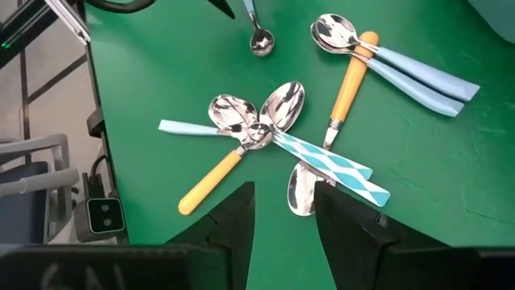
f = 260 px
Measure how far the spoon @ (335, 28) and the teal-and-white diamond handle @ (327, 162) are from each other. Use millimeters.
I'd say 133 millimeters.
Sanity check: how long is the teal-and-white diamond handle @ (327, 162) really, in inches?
Looks like 4.6 inches.
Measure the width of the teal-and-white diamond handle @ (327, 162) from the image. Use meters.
Just about 0.020 meters.
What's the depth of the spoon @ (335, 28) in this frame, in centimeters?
I'd estimate 25.7 centimeters.
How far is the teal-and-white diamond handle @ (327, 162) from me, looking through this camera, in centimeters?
That's 23.7 centimeters.
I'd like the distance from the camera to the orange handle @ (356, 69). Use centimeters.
The camera is 24.9 centimeters from the orange handle @ (356, 69).
